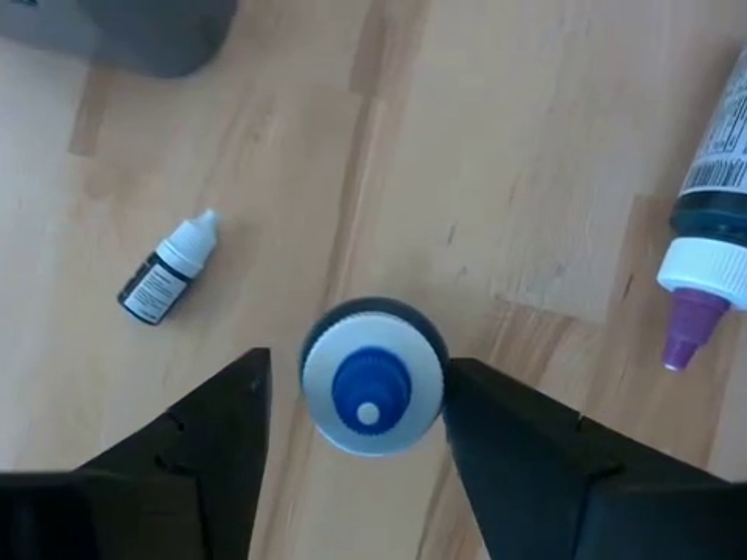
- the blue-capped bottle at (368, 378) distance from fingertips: 12 mm.
